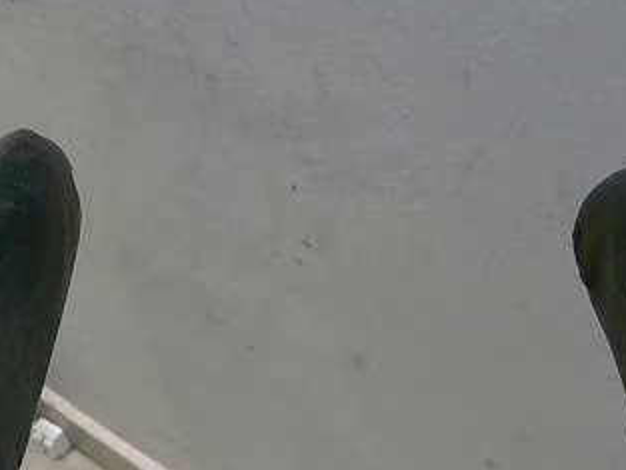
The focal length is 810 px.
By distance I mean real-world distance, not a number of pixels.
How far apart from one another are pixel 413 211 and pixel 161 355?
33.1 cm

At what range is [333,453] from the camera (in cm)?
58.9

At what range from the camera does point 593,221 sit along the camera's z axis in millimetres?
103

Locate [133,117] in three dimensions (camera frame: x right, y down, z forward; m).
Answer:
(-0.106, -0.069, 0.463)

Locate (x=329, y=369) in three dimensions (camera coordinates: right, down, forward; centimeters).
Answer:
(0.9, 8.4, 52.0)

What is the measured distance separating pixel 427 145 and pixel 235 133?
11.4 cm

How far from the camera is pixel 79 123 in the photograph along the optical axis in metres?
0.499

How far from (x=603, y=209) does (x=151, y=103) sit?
0.374 meters

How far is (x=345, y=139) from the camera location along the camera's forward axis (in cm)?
38.3

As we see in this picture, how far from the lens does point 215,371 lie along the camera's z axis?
61.2cm

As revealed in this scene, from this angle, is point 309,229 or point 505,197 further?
point 309,229

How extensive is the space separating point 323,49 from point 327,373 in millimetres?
241

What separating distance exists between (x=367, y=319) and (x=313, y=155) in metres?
0.110

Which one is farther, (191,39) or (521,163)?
(191,39)

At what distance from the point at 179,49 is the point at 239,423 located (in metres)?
0.345

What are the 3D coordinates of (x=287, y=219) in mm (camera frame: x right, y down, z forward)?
(-15, -9, 447)

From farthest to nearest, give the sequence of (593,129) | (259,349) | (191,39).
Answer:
1. (259,349)
2. (191,39)
3. (593,129)

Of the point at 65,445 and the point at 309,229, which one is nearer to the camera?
the point at 309,229

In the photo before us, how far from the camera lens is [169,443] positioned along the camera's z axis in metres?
0.776

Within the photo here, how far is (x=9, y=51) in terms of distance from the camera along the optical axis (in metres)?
0.490

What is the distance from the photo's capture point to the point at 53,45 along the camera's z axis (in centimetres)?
46.0

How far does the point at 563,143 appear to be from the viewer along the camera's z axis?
318 millimetres

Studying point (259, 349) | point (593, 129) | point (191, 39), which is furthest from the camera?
point (259, 349)
